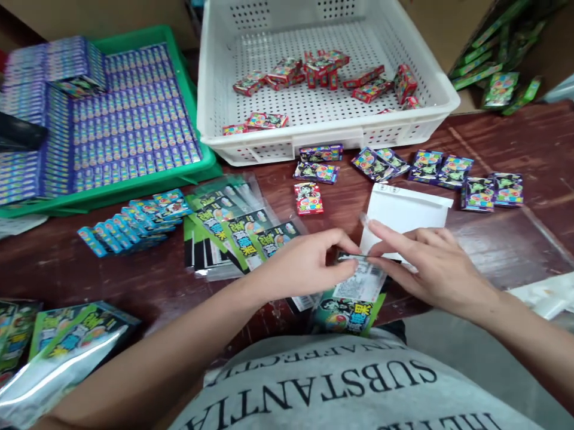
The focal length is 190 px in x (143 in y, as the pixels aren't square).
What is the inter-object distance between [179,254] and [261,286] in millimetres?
267

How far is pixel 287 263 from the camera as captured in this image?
0.613 feet

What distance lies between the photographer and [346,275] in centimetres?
20.0

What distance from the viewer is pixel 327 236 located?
210mm

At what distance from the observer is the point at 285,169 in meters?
0.399

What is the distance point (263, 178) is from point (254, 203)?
7.3 centimetres

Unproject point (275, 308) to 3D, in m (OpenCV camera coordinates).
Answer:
(-0.016, 0.204, 0.322)

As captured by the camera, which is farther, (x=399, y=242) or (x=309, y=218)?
(x=309, y=218)

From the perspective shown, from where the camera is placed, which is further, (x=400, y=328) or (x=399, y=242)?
(x=400, y=328)

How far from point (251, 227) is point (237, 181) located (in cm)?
12.9

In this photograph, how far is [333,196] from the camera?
0.358 m

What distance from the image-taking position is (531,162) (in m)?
0.303

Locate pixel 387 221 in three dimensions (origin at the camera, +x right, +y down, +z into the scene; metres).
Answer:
(0.171, 0.015, 0.304)

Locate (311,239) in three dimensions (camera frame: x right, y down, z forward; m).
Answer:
(0.027, 0.035, 0.204)

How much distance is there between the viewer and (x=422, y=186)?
33.2cm

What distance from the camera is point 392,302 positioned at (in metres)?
0.288

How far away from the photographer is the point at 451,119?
0.358 meters

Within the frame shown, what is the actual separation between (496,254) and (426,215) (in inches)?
5.52

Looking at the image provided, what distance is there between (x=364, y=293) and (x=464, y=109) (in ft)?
1.735

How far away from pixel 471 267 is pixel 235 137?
0.374 metres
